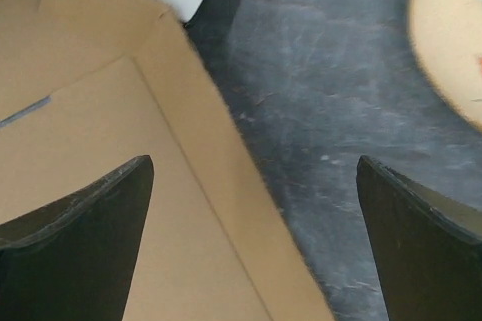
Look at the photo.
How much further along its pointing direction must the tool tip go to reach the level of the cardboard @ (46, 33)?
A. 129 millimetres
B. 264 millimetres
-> A.
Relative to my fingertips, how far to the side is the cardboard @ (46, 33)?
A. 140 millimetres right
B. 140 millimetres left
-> B.
